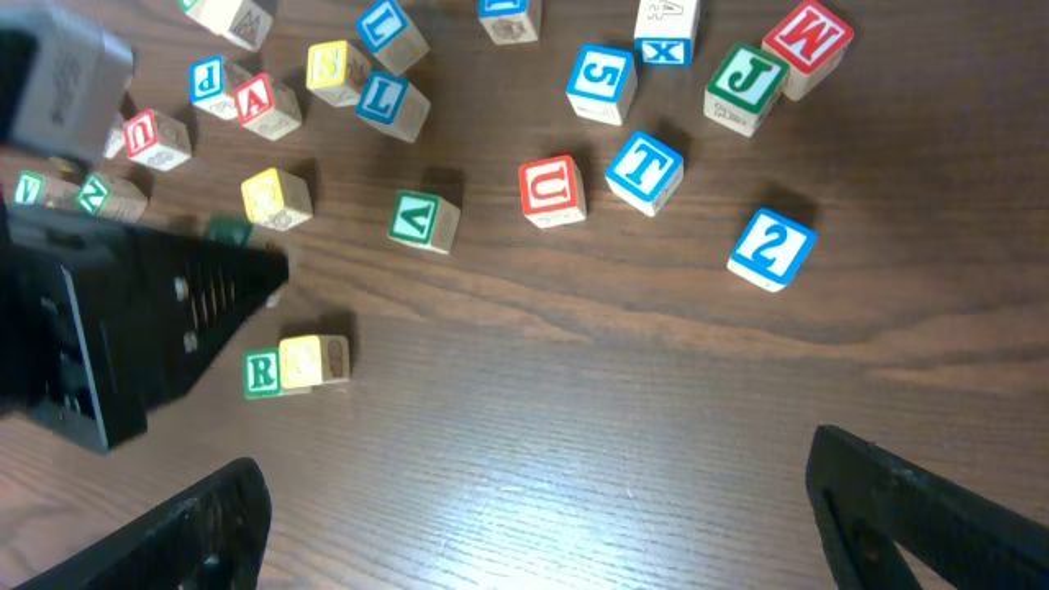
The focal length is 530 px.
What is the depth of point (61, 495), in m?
0.420
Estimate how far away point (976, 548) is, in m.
0.060
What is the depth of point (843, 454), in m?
0.084
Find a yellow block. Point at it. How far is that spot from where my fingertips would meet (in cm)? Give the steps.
Where the fingertips would meet: at (518, 487), depth: about 9.5 cm
Yellow block: at (330, 54), depth: about 34.4 cm
Ahead = object depth - fingertip depth = 34.4 - 9.5 = 24.9 cm
Right of the fingertips: about -12.3 cm
Down from the fingertips: about -19.0 cm
Straight-line distance = sqrt(ahead^2 + right^2 + down^2) = sqrt(24.9^2 + (-12.3)^2 + (-19.0)^2) = 33.6 cm
